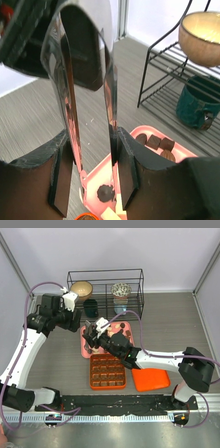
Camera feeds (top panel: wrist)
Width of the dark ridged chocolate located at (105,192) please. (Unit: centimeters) Something like 3 cm.
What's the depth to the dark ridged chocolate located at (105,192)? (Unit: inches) 12 in from the camera.
